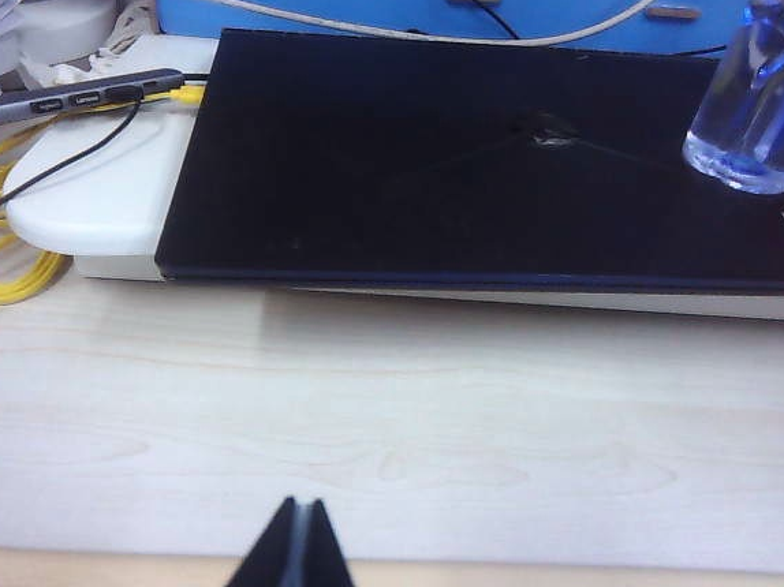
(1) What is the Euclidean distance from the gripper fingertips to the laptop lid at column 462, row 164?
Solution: 22.0 cm
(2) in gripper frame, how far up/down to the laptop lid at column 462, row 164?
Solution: 2.2 cm down
